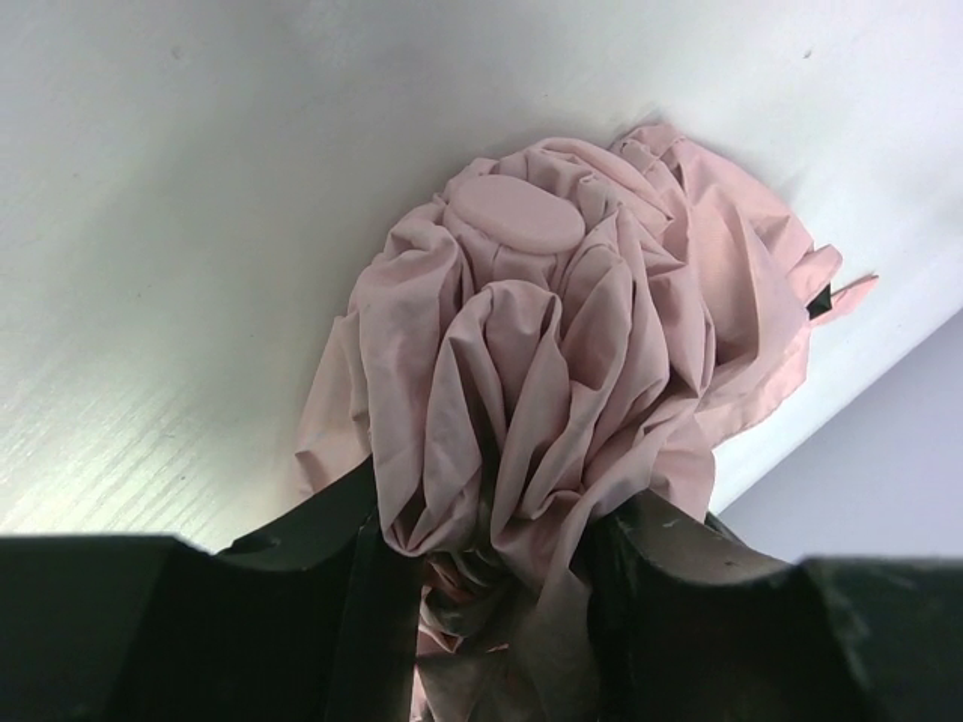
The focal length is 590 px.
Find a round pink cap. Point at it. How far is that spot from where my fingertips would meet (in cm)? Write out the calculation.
Where the fingertips would meet: at (488, 437), depth ≈ 14.9 cm
Round pink cap: at (518, 215), depth ≈ 10.7 cm
Ahead = object depth - fingertip depth = 10.7 - 14.9 = -4.2 cm
Right of the fingertips ≈ 0.5 cm
Down from the fingertips ≈ -4.6 cm
Total distance = √(ahead² + right² + down²) = √((-4.2)² + 0.5² + (-4.6)²) = 6.2 cm
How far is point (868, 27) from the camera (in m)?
0.18
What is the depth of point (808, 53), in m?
0.17
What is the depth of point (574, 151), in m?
0.13
